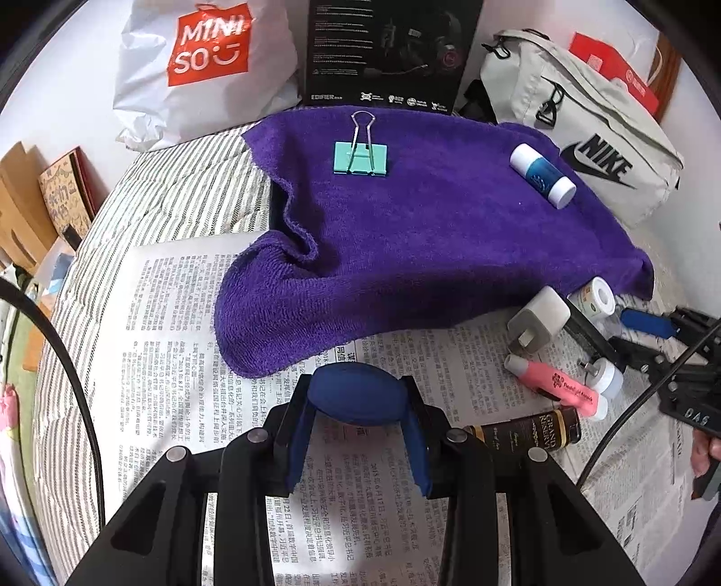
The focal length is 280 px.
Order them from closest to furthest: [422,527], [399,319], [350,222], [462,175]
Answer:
1. [422,527]
2. [399,319]
3. [350,222]
4. [462,175]

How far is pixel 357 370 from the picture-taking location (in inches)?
3.95

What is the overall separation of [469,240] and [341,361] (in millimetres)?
121

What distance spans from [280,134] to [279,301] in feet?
0.520

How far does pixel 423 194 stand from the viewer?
19.6 cm

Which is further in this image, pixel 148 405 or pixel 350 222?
pixel 350 222

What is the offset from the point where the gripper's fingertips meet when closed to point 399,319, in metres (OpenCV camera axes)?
(0.021, -0.032, 0.003)

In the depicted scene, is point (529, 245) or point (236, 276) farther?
point (529, 245)

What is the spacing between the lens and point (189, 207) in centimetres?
18.3

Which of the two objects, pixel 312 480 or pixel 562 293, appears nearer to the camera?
pixel 312 480

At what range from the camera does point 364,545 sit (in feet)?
0.288

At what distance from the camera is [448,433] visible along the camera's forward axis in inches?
3.02

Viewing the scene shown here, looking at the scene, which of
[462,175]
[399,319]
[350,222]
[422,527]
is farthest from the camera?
[462,175]

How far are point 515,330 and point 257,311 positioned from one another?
138 mm

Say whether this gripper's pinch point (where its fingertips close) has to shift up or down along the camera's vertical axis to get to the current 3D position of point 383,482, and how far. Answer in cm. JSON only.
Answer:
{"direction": "down", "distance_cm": 3.9}

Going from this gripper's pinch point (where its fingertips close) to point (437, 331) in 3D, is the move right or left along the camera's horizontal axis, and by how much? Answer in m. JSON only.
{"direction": "right", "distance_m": 0.044}

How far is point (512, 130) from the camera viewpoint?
245 mm

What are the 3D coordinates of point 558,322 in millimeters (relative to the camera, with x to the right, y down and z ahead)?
(113, 5, 125)

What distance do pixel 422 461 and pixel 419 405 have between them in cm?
2.6

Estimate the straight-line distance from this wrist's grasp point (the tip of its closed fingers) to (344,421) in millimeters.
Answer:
37

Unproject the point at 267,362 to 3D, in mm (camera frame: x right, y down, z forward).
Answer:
(-40, 22, 120)

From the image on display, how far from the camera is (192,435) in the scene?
10.5cm

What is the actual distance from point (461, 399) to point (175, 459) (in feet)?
0.414

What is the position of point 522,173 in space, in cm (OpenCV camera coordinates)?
(18.1, -15.2, 23.3)

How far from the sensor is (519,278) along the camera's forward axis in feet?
0.416

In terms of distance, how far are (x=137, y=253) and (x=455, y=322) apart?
0.719 feet

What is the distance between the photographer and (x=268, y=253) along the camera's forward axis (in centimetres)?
11.1
